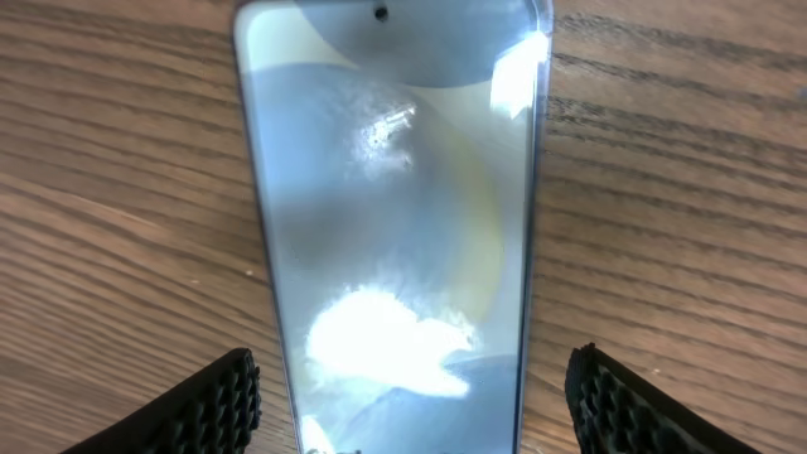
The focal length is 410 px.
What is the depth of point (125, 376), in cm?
15.1
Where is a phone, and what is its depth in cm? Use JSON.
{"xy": [394, 87], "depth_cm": 10.4}
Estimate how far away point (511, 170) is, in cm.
11.2
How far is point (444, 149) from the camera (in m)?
0.109
